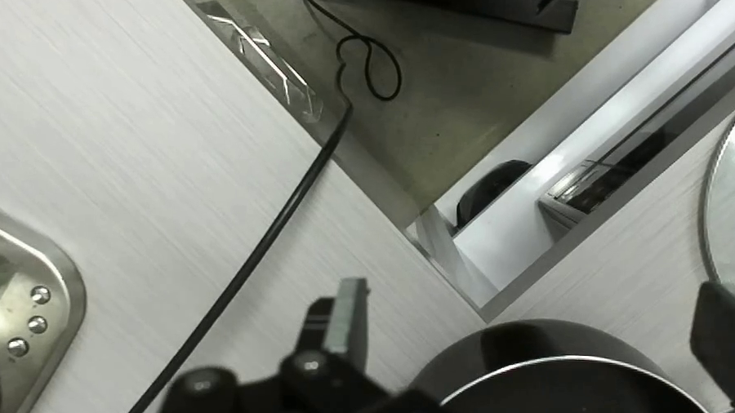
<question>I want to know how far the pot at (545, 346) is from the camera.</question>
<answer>38.6 centimeters</answer>
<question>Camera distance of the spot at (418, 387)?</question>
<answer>43.6 centimeters</answer>
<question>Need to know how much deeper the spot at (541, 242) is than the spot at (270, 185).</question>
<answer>43.4 centimeters</answer>
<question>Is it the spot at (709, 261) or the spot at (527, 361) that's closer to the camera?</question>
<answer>the spot at (527, 361)</answer>
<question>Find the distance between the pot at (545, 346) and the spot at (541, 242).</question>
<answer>54.9 centimeters</answer>
